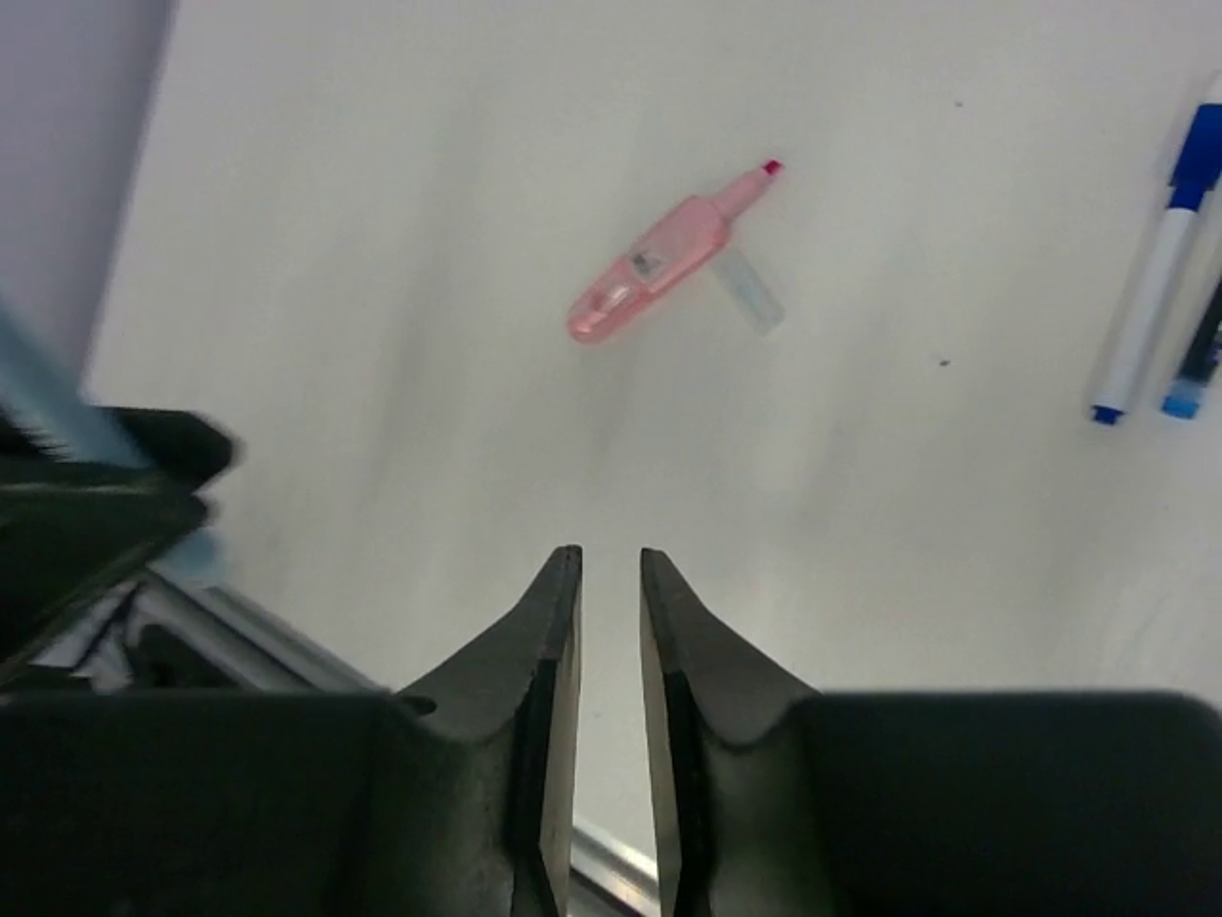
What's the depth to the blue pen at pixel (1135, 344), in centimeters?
24.4
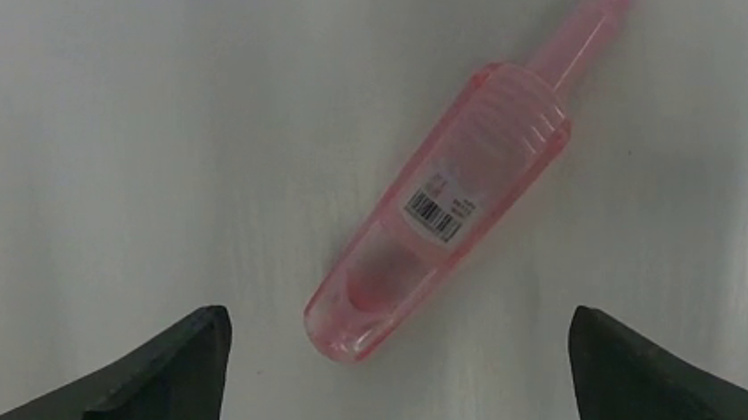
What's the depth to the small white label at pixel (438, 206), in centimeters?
16.1
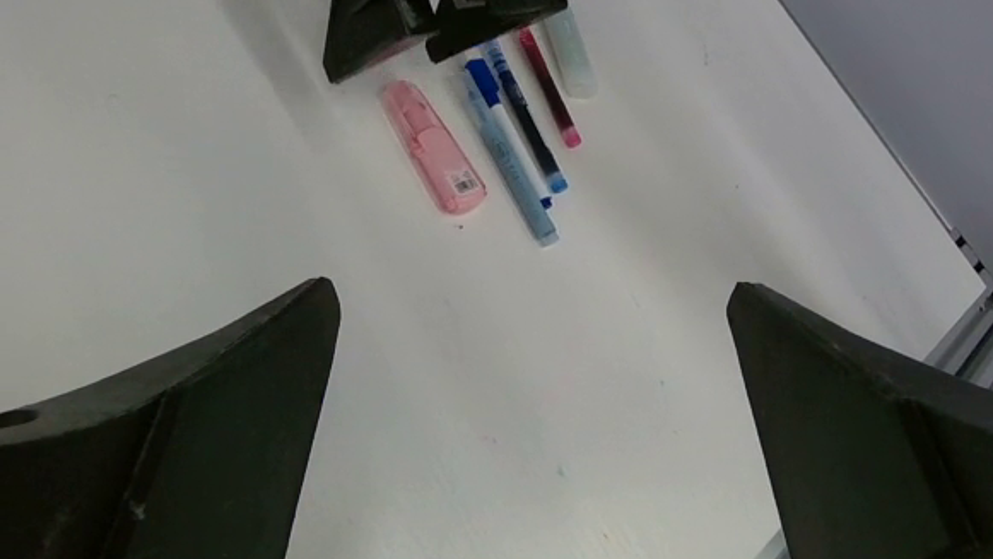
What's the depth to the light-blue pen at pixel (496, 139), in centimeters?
39.4
